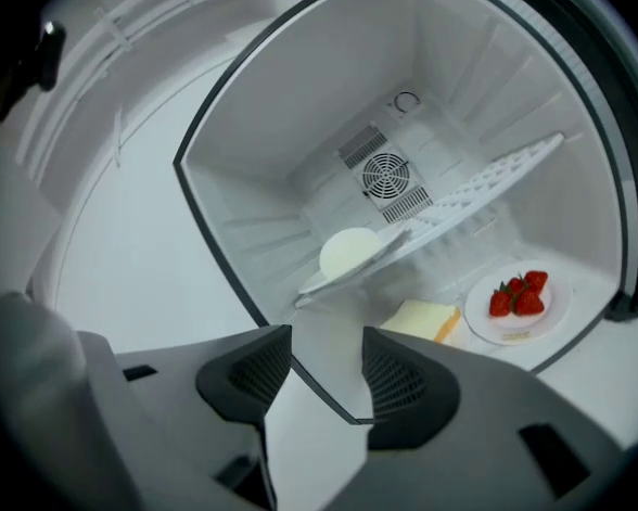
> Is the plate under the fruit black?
No, the plate under the fruit is white.
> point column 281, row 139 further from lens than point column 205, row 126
yes
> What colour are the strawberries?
Red with green leaves
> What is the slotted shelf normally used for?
It is used to hold items up off the floor of the compartment.
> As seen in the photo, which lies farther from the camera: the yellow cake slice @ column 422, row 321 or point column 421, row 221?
yellow cake slice @ column 422, row 321
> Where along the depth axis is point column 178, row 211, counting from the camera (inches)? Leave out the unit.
19.2
